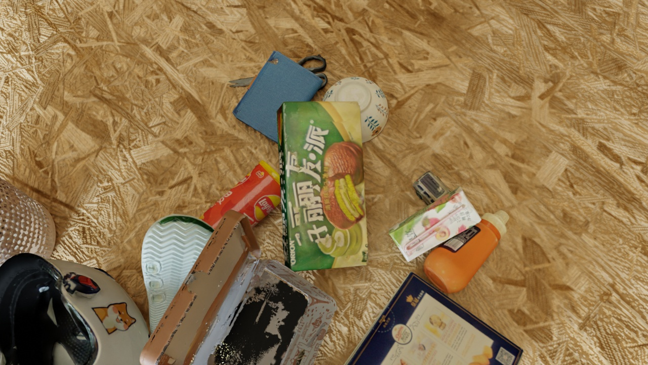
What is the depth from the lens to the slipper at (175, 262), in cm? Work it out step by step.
Opposite edges: (212, 227), (150, 331)
Real size across the line of sight: about 16.4 cm
Apparent size = sqrt((212 - 150)^2 + (331 - 227)^2) = 121 px
Focal length: about 460 px
Depth = focal length * real size / apparent size = 460 * 16.4 / 121 = 62.3 cm
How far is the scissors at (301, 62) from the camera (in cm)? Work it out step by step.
Opposite edges: (228, 81), (326, 84)
Real size across the line of sight: about 16.9 cm
Apparent size = sqrt((326 - 228)^2 + (84 - 81)^2) = 98 px
Depth = focal length * real size / apparent size = 460 * 16.9 / 98 = 79.3 cm
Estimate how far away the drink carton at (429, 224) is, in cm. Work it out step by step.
Opposite edges: (398, 248), (470, 202)
Real size across the line of sight: about 12.3 cm
Apparent size = sqrt((470 - 398)^2 + (248 - 202)^2) = 85 px
Depth = focal length * real size / apparent size = 460 * 12.3 / 85 = 66.6 cm
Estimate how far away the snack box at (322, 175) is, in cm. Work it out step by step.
Opposite edges: (318, 101), (326, 269)
Real size across the line of sight: about 24.3 cm
Apparent size = sqrt((326 - 318)^2 + (269 - 101)^2) = 168 px
Depth = focal length * real size / apparent size = 460 * 24.3 / 168 = 66.5 cm
